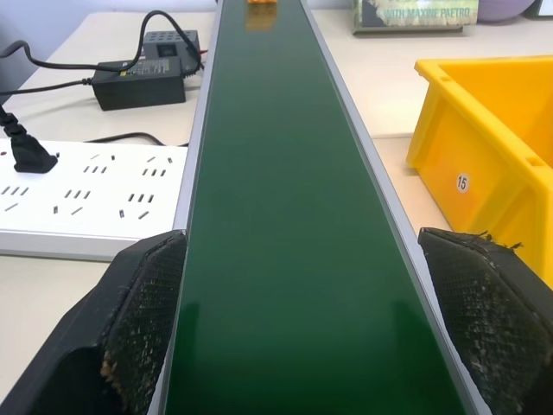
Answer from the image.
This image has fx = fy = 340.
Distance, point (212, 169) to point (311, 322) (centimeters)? Straight line: 9.5 cm.
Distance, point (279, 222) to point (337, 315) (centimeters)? Straight line: 4.7 cm.
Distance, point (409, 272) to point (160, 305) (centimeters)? Straight line: 8.8 cm.
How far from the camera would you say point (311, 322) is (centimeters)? Somewhere near 10.9 cm.
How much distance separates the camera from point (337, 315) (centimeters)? About 11.1 cm.
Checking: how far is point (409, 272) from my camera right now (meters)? Estimated at 0.124 m.
